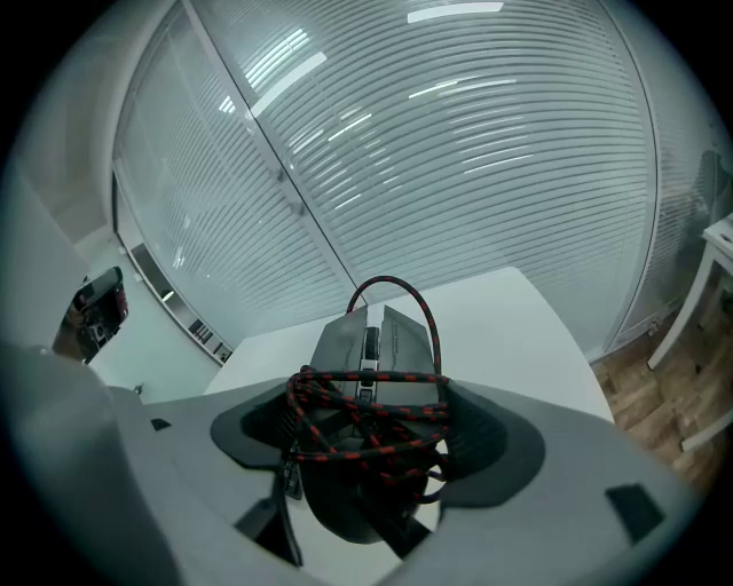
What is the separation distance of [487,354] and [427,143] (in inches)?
16.01

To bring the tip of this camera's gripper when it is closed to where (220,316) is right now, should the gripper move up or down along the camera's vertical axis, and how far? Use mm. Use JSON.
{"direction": "down", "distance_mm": 72}

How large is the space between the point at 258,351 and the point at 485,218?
2.807ft

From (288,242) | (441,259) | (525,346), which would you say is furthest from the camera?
(288,242)

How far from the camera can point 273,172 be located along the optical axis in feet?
1.134

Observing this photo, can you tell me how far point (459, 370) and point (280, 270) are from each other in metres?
0.557

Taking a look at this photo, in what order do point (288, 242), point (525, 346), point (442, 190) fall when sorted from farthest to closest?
point (288, 242), point (442, 190), point (525, 346)

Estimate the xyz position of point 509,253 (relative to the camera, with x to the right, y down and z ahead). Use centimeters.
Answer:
(35.7, -10.3, 35.9)

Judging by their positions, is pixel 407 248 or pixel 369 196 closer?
pixel 369 196

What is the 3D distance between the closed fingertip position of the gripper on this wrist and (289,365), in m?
0.432

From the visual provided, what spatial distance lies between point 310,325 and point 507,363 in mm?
537

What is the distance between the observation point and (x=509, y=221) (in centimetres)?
31.9

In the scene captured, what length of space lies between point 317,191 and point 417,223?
0.811 feet

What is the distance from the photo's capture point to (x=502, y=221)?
1.063ft

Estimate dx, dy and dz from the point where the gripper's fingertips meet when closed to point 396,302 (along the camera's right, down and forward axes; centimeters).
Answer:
(8.2, -3.0, 33.8)

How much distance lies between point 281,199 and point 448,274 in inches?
19.04

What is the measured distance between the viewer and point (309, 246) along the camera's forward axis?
46.9 cm

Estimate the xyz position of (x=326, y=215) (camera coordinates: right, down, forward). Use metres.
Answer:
(-0.101, -0.194, 0.399)

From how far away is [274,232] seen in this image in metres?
0.461

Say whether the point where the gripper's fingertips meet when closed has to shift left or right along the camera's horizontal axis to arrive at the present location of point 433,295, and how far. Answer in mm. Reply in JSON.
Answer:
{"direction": "right", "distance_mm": 164}

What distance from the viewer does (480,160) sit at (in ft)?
0.868

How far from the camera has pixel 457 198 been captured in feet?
1.057

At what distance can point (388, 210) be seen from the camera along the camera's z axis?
0.368 m

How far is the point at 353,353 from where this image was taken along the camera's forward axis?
0.095 m

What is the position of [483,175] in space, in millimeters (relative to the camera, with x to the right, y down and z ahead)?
(244, -250, 280)

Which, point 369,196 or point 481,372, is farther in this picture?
point 369,196

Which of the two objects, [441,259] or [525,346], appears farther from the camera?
[441,259]
